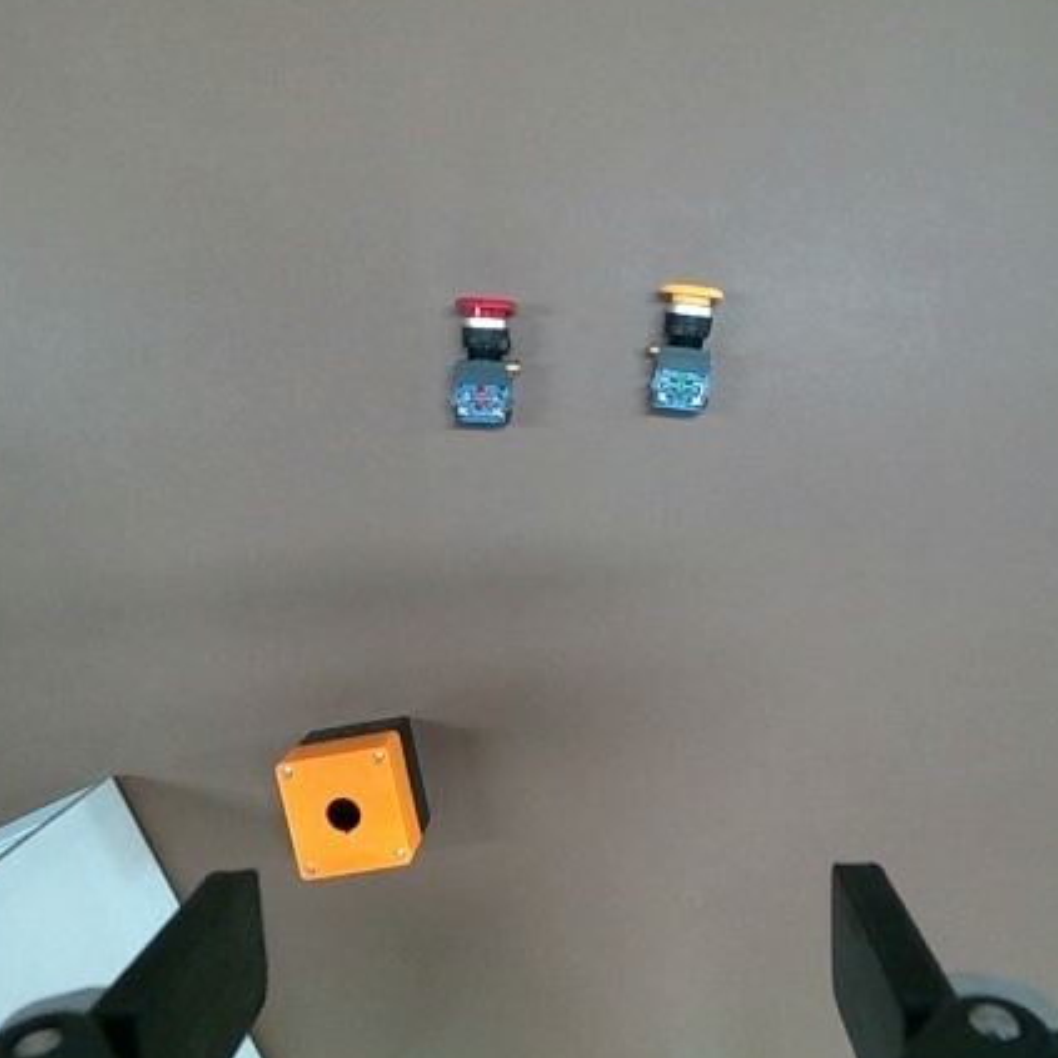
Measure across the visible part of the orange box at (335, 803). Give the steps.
Real size ≈ 8.4 cm
Edge pixels: (286, 813), (421, 786)
Size in the image = sqrt((421 - 286)^2 + (813 - 786)^2) = 138 px
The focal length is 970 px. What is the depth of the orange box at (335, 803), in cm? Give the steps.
Distance from the camera = focal length * real size / size in the image = 970 * 8.4 / 138 = 59.0 cm
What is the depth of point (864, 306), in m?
0.62
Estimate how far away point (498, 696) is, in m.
0.65
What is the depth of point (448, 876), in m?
0.67
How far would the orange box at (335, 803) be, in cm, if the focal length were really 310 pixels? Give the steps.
Distance from the camera = focal length * real size / size in the image = 310 * 8.4 / 138 = 18.9 cm
